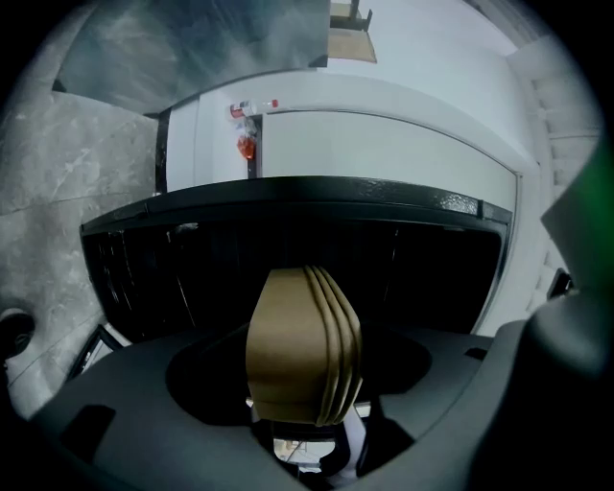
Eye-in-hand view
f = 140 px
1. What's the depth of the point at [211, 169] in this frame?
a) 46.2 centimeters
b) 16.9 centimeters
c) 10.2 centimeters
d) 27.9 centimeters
a
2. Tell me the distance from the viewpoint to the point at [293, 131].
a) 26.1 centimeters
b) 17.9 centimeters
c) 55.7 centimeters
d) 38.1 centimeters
c
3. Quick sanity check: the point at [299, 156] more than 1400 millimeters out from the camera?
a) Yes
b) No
b
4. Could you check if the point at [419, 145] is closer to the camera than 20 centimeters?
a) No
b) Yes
a
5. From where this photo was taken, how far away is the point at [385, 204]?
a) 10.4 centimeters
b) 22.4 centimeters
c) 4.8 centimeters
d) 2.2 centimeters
a
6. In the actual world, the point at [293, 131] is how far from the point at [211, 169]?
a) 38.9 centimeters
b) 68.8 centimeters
a
